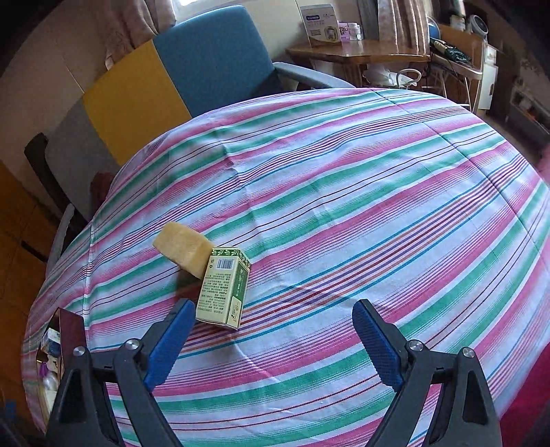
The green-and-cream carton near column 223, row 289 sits 17.3 centimeters from the camera.
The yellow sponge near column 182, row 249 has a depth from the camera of 17.9 centimeters.
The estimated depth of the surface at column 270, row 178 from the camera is 26.7 centimeters.
